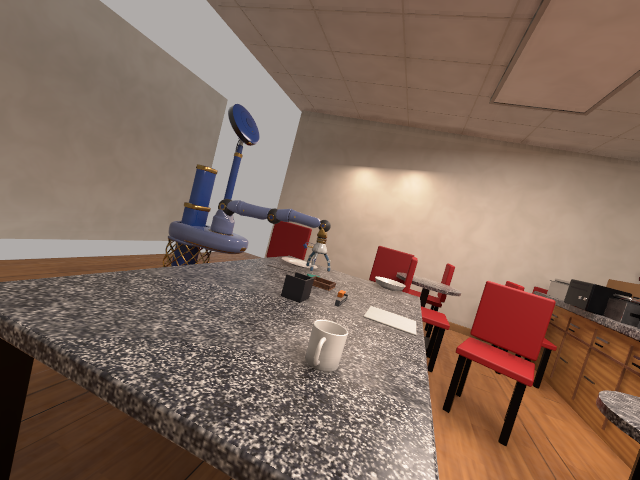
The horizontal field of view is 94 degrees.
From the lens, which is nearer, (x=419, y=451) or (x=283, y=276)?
(x=419, y=451)

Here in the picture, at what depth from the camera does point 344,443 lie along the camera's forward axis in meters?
0.495

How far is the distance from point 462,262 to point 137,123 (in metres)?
5.212

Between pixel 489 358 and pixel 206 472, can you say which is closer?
pixel 206 472

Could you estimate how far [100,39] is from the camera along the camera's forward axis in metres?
3.588

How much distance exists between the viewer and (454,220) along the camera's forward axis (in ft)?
14.912

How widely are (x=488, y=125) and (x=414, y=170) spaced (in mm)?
1144

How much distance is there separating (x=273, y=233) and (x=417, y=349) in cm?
262.9

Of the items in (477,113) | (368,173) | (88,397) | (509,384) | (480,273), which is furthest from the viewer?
(368,173)

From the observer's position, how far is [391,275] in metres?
3.737

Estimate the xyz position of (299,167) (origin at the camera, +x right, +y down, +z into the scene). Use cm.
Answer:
(-36.8, -130.1, 532.9)

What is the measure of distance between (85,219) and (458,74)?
16.002ft

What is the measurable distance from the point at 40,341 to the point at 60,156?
4.097 metres

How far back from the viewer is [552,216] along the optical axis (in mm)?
4165

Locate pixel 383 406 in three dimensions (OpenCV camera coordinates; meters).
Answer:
(0.135, 0.355, 0.633)

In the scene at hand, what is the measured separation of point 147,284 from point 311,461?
0.781 metres

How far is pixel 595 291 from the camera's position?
2.776 metres

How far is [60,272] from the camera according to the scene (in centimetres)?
275.8

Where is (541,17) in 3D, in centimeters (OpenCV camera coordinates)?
(154.2, -154.9, 206.8)

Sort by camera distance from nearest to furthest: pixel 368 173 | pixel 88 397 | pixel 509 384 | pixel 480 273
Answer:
pixel 88 397
pixel 509 384
pixel 480 273
pixel 368 173

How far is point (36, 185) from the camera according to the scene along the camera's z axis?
339.1 centimetres

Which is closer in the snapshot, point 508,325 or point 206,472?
point 206,472

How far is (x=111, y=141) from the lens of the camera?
13.208 feet
